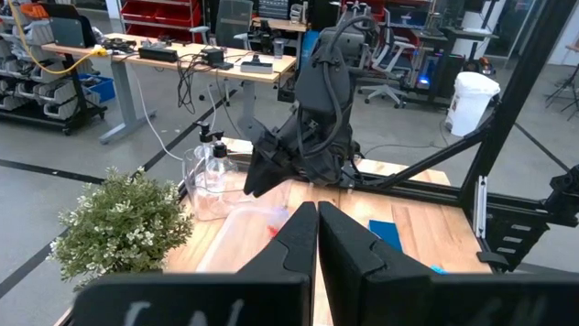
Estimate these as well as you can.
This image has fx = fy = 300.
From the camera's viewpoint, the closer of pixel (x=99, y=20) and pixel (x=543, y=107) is pixel (x=543, y=107).
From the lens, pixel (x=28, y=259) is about 1.54 meters away.
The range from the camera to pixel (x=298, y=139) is 0.39 meters.
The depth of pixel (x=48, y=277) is 1.46 meters.
